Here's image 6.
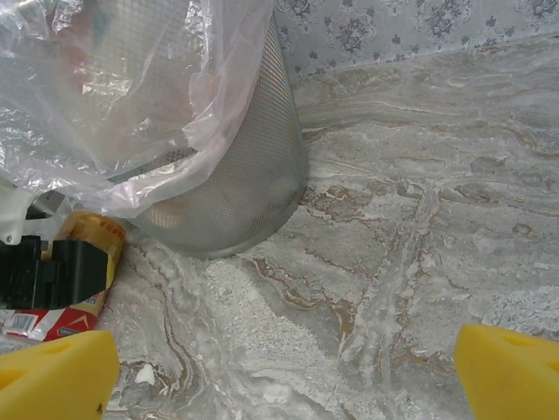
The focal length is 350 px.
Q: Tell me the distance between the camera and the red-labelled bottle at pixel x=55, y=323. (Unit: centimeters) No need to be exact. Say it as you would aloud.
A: Thirty-four centimetres
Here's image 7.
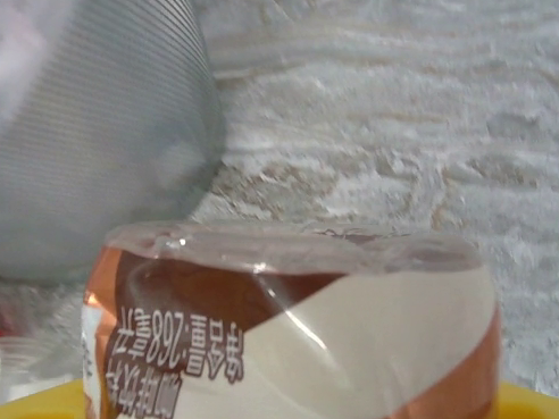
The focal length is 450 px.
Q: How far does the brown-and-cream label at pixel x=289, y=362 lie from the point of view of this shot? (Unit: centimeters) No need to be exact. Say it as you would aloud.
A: Five centimetres
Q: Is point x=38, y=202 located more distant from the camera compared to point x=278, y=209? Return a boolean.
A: False
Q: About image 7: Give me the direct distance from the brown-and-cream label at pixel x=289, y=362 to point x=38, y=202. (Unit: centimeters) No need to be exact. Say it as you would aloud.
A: Eighteen centimetres
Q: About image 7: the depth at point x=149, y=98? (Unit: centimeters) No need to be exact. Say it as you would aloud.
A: Twenty centimetres
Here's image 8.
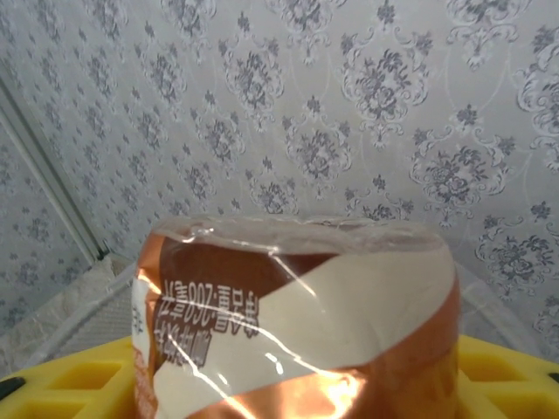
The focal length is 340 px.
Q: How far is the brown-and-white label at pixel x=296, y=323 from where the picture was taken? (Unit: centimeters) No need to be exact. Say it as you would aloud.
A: Five centimetres
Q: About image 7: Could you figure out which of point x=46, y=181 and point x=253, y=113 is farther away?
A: Point x=253, y=113
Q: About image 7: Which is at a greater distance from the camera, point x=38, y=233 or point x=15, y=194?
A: Point x=38, y=233
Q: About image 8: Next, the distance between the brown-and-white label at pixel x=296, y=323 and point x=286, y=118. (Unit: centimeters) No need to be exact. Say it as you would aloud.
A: Twenty-seven centimetres
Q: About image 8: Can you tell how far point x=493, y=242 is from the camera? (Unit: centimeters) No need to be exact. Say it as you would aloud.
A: Twenty-seven centimetres
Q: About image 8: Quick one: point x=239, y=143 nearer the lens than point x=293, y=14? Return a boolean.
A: False
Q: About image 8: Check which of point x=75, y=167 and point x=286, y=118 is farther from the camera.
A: Point x=75, y=167
